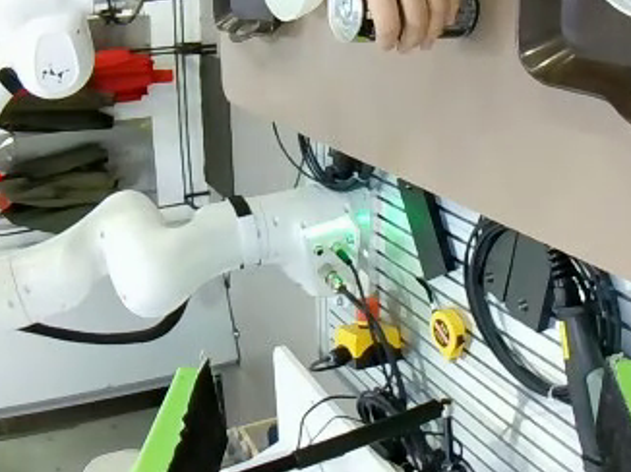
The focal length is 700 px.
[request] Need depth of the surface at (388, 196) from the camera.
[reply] approximately 102.2 cm
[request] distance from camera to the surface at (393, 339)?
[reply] approximately 106.8 cm
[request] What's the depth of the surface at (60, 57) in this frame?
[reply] approximately 71.9 cm
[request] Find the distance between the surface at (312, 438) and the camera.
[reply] approximately 124.7 cm
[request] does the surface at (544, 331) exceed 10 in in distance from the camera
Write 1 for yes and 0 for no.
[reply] 1
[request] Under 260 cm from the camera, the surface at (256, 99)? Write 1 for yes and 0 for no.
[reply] 1
